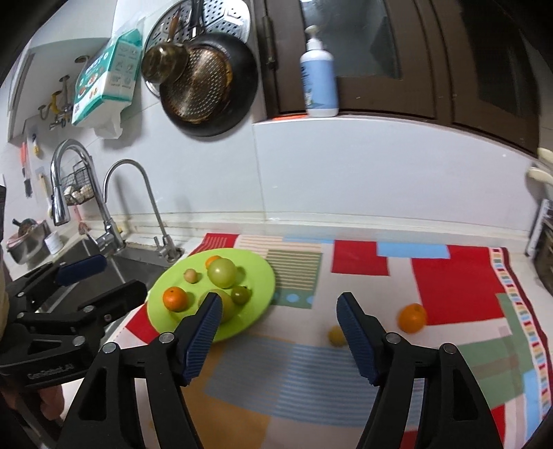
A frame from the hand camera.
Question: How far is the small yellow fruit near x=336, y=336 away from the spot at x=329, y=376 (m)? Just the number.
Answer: 0.051

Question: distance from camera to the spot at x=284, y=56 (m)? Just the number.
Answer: 0.321

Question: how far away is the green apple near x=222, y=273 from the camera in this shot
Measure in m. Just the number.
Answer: 0.321

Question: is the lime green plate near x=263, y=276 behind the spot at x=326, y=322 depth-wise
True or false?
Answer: true

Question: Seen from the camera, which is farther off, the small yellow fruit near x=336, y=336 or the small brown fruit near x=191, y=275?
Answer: small brown fruit

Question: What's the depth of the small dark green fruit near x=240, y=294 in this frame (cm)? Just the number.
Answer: 30.0

